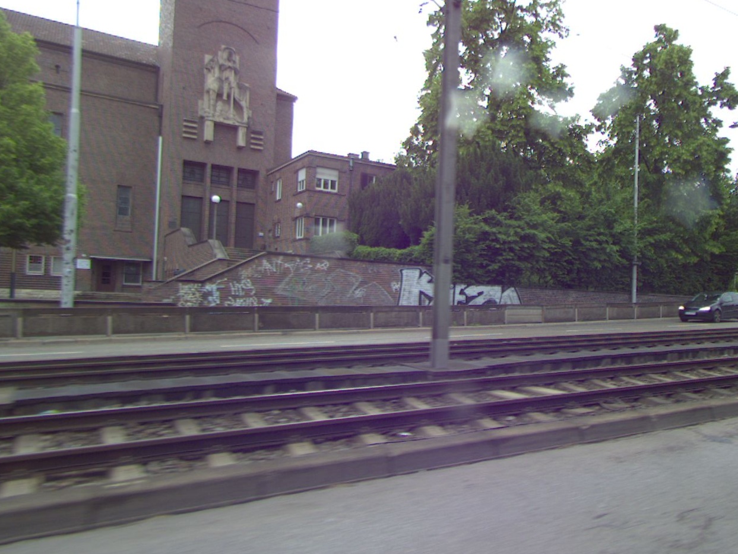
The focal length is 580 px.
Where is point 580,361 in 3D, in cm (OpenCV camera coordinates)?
(374, 142, 1002)

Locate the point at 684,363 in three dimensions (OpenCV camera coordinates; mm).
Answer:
(5556, 1465, 9879)

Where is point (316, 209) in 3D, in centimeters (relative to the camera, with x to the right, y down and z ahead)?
(-332, -416, 3802)

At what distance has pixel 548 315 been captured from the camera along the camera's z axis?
84.3 ft

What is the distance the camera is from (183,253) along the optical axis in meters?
35.1

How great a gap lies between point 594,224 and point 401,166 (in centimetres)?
1181

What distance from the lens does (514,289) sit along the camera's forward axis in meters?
27.1

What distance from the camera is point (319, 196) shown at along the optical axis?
38098 mm

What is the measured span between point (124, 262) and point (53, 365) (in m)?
38.1

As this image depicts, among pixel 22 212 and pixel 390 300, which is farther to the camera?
pixel 22 212

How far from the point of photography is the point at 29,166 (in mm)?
25755

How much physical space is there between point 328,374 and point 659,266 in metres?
29.6

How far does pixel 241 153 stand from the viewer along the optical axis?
1738 inches

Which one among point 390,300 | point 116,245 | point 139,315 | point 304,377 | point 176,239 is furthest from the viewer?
point 116,245

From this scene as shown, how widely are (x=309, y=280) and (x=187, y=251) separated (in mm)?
14391

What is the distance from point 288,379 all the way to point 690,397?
480cm

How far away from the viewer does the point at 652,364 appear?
948 cm

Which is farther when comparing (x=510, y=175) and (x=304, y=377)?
(x=510, y=175)

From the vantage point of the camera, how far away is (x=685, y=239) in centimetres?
3237

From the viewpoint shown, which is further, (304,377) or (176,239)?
(176,239)

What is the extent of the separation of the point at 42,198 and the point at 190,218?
64.2 feet

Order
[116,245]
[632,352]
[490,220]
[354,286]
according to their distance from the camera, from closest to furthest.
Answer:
[632,352], [354,286], [490,220], [116,245]

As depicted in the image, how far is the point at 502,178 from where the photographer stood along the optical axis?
27.9 m
